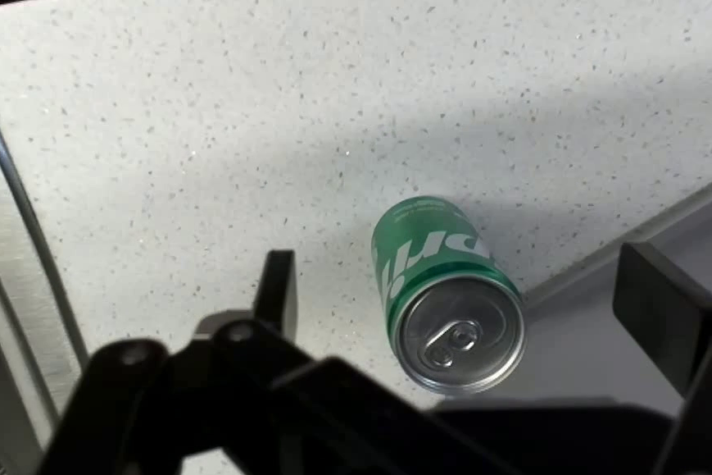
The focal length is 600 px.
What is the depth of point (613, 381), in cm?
36.9
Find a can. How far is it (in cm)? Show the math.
Location: (453, 305)
Edge pixels: (383, 307), (509, 281)
Apparent size = sqrt((509 - 383)^2 + (307 - 281)^2) = 129 px
Actual size: about 5.3 cm
Distance = focal length * actual size / apparent size = 600 * 5.3 / 129 = 24.7 cm
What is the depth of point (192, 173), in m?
0.33
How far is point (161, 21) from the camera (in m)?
0.30
